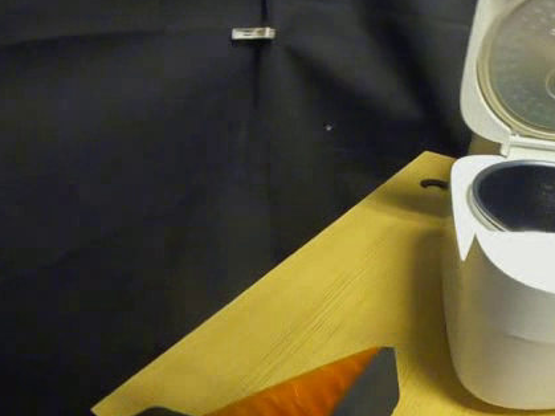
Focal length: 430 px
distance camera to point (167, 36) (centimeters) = 70.9
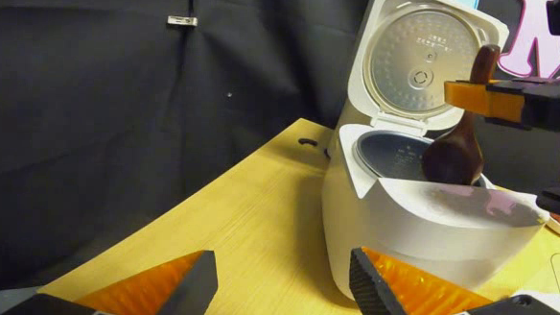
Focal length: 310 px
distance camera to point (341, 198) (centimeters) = 35.3
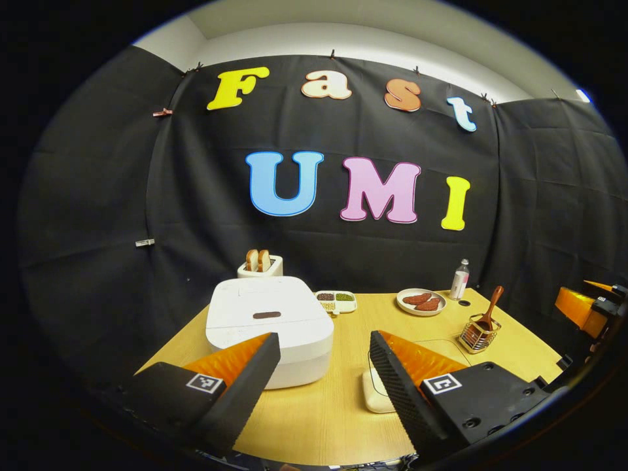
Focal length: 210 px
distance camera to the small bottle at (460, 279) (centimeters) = 69.7
